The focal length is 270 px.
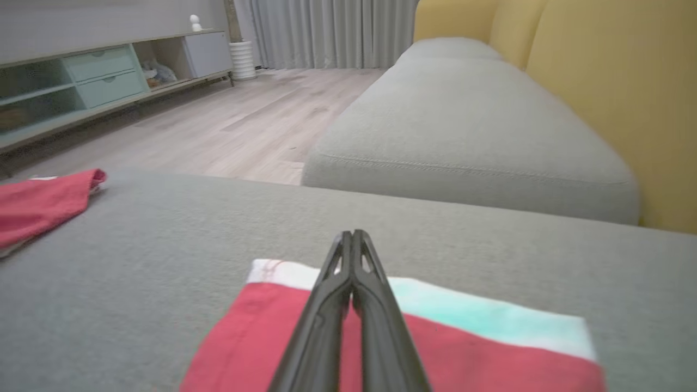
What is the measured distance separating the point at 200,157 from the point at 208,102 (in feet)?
3.906

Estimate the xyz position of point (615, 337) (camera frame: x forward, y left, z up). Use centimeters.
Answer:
(14.1, -14.8, -6.6)

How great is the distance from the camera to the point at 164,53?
85.25 inches

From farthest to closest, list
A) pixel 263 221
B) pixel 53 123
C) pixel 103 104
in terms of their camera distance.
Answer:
pixel 103 104
pixel 53 123
pixel 263 221

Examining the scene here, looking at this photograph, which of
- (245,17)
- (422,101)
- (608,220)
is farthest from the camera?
(245,17)

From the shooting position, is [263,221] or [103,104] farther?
[103,104]

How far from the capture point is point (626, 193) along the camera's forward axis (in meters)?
0.375

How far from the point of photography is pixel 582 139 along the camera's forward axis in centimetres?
44.7

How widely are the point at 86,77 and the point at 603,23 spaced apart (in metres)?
2.388

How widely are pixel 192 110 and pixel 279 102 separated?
2.192ft

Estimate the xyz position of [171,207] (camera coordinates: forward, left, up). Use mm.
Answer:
(278, 186, 11)

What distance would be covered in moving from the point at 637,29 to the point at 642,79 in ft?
0.394

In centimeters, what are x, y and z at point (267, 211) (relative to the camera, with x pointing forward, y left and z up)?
(26.5, 8.0, 0.6)

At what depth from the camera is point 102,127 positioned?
71.31 inches

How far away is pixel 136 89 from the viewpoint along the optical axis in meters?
1.807

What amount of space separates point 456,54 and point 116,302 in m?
1.584

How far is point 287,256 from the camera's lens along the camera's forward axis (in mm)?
204

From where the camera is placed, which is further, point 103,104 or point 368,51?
point 368,51

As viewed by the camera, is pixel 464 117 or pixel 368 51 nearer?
pixel 464 117

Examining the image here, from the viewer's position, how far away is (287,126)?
1.629 meters

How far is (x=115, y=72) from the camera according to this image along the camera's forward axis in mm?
1660

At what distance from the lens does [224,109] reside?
2.025 m

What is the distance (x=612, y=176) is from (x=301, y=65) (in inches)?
146.76
